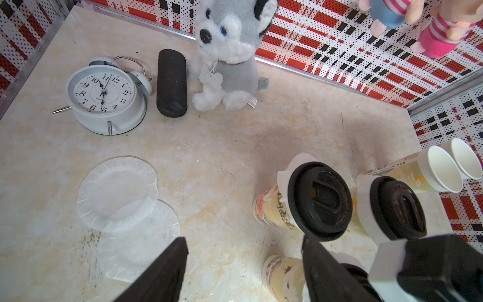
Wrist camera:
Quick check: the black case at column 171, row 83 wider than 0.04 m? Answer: yes
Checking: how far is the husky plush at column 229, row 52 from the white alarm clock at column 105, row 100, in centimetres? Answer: Around 23.4 cm.
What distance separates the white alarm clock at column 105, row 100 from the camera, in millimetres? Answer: I'd estimate 300 mm.
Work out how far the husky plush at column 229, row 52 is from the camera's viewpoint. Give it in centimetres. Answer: Maybe 28.1 cm.
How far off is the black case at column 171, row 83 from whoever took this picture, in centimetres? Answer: Close to 36.0 cm.
